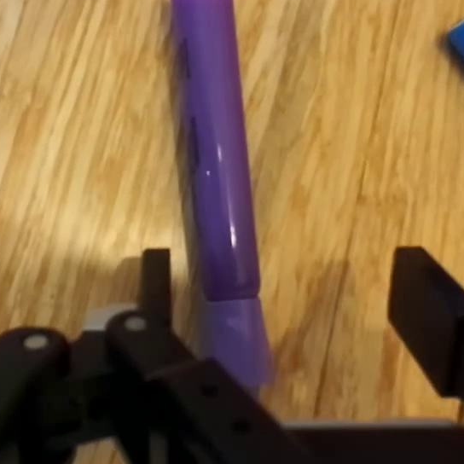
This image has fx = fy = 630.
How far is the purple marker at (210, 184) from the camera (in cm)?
18.3
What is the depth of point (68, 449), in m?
0.12
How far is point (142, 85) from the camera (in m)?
0.19
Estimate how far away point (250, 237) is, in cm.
17.5
